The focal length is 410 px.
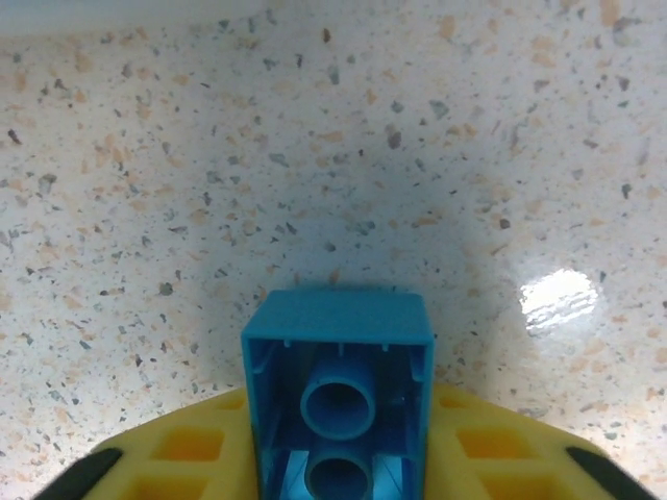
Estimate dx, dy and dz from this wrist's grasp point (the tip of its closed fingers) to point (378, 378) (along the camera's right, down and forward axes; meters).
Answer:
(0.008, -0.009, -0.008)

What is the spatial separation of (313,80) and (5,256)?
89 mm

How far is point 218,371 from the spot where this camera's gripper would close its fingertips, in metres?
0.032

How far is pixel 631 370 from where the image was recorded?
8.4 centimetres

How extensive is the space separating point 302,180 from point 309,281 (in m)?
0.022

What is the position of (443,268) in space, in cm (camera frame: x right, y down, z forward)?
(2.2, 0.3, 8.4)

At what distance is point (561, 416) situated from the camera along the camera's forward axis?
0.293 ft

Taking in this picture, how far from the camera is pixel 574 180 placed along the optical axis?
0.076 m

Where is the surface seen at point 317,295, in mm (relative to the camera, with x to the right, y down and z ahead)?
(-4, 9, 85)

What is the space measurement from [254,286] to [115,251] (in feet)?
0.115

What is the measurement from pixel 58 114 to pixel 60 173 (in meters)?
0.013

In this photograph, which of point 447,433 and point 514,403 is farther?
point 514,403

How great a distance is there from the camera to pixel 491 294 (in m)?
0.084

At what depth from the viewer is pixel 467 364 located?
3.53 inches

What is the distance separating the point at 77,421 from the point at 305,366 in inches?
2.99

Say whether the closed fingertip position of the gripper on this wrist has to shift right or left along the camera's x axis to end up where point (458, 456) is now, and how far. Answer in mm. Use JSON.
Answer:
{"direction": "right", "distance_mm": 17}

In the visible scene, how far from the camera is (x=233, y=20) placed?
77 millimetres

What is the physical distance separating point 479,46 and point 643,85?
2.9cm

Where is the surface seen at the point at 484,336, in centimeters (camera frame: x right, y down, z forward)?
(3.2, 1.8, 8.7)

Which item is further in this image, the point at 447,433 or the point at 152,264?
the point at 152,264

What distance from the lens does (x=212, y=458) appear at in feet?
0.230

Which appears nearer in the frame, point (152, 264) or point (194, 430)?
point (194, 430)

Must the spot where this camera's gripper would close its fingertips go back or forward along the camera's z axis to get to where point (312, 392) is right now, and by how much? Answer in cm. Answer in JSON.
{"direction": "back", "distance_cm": 2.0}

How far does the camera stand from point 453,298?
8.6cm

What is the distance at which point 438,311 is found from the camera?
0.286 ft
